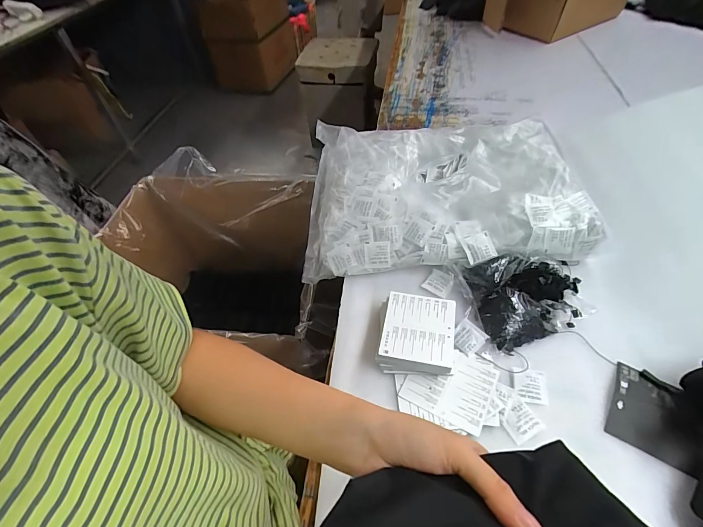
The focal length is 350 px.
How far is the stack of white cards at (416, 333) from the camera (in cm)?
46.4
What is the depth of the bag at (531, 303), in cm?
48.1
